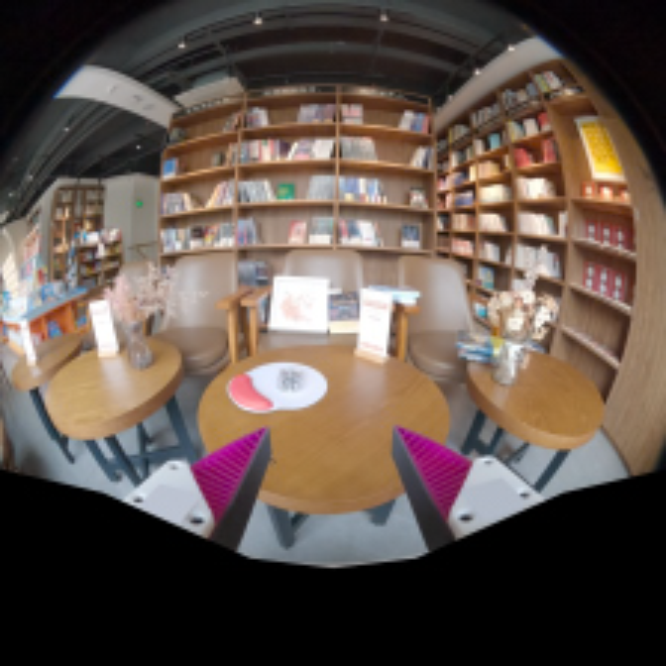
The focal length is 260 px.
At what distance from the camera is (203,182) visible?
2.11 m

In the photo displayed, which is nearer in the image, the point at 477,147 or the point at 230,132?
the point at 230,132

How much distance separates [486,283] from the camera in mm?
2927

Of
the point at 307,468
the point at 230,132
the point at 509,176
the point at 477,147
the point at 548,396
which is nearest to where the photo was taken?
the point at 307,468

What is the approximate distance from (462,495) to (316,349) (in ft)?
2.70

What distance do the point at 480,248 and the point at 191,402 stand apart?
3592 mm

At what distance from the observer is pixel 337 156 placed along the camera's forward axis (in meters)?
1.83

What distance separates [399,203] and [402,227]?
0.30 metres

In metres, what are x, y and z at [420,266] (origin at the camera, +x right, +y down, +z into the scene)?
(0.505, -0.381, 1.417)

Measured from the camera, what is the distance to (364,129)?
1754mm

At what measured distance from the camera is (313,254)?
1.42 m

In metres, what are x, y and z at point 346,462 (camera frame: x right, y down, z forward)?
(0.024, 0.236, 0.430)

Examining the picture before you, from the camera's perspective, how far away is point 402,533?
2.301 feet

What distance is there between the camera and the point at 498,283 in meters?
2.81

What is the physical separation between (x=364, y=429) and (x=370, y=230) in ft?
6.50

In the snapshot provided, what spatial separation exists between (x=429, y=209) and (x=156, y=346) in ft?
7.49

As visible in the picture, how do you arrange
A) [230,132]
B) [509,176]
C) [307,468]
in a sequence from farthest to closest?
[509,176] > [230,132] > [307,468]

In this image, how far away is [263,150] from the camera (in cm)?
181.3

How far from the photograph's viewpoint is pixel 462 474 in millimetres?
91

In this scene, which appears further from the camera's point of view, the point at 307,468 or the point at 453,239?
the point at 453,239

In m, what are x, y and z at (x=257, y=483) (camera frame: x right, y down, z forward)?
(-0.038, 0.076, 0.111)

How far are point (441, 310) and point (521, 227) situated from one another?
1679 millimetres

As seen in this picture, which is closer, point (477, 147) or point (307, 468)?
point (307, 468)
